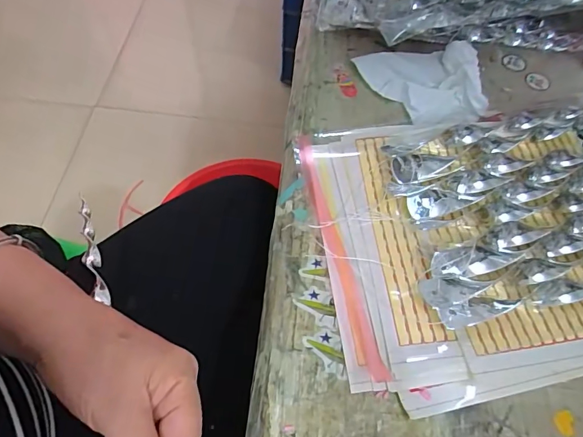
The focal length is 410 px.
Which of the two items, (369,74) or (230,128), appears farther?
(230,128)

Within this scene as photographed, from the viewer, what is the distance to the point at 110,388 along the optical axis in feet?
0.689

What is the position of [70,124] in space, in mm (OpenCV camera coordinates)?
(-705, -299, 1311)

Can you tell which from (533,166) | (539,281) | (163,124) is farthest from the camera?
(163,124)

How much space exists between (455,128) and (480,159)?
39 mm

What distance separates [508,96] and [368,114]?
166mm

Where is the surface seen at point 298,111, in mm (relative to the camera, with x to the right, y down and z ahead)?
(7, -109, 416)

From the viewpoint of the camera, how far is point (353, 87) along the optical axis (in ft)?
1.455

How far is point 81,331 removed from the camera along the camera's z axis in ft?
0.697

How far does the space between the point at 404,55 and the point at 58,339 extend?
1.426 ft

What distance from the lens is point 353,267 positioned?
0.324 m

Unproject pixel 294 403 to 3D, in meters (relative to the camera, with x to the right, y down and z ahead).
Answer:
(0.002, 0.129, 0.288)

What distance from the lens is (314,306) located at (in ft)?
1.059

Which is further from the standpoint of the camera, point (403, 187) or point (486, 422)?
point (403, 187)

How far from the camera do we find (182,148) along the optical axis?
1326 mm

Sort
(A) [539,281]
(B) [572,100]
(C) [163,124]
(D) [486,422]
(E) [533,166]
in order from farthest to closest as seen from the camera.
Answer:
(C) [163,124]
(B) [572,100]
(E) [533,166]
(A) [539,281]
(D) [486,422]

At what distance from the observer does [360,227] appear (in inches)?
13.64

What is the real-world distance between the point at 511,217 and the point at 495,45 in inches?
9.60

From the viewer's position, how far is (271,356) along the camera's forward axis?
0.302 metres

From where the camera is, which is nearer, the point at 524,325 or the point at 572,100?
the point at 524,325

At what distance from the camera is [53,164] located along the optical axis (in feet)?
4.373

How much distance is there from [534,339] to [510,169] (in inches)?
5.90

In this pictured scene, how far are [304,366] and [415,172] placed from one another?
0.190 metres
